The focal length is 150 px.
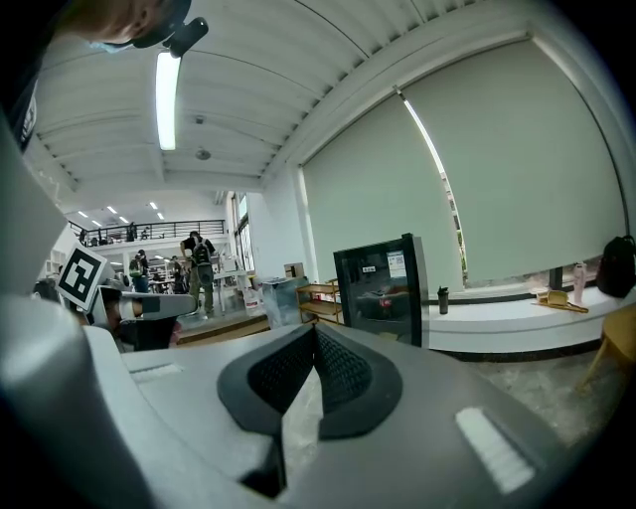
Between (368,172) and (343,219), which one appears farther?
(343,219)

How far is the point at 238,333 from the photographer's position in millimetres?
1906

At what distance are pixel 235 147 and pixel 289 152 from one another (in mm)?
862

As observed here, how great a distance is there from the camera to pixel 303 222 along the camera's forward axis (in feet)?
7.240

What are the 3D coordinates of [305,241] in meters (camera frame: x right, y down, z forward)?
(-0.136, -0.148, 2.180)

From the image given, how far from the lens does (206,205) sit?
5.772 metres

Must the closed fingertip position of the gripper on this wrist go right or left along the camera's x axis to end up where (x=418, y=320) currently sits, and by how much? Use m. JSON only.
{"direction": "right", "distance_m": 0.427}

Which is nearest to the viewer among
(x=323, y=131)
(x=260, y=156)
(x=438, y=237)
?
(x=438, y=237)

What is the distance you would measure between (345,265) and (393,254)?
0.795ft

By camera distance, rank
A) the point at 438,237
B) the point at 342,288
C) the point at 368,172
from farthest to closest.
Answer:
the point at 368,172, the point at 438,237, the point at 342,288

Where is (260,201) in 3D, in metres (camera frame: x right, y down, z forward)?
(-1.191, -1.102, 3.128)

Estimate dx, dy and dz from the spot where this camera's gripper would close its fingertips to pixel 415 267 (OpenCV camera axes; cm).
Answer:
(39.2, 1.1, 40.2)

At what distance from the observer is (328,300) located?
2.004 meters

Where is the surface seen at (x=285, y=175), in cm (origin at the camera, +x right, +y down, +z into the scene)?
(-48.1, -125.2, 231.0)

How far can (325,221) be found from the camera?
6.672ft

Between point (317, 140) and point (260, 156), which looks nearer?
point (317, 140)

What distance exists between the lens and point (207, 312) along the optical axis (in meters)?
2.542

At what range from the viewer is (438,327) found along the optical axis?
0.910 meters

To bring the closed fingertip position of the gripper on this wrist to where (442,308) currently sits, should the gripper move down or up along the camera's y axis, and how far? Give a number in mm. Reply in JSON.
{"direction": "down", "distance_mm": 426}

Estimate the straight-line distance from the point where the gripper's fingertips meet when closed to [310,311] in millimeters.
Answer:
1749

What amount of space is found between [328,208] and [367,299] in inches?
60.19

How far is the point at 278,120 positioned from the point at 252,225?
2.515 metres

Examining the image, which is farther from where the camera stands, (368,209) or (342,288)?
(368,209)

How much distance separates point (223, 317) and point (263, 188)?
2.643m

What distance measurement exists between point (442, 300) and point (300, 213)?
200.3 cm

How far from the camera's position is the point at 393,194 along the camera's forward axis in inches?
51.99

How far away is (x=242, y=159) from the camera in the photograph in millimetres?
2212
